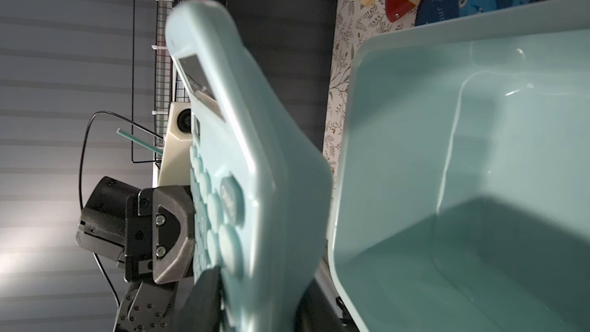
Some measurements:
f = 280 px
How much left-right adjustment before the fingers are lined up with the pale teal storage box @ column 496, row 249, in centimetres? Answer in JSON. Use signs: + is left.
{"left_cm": -21.2}
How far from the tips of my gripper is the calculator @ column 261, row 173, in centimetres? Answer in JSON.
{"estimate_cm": 5.2}
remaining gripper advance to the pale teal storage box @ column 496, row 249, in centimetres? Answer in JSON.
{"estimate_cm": 11.4}
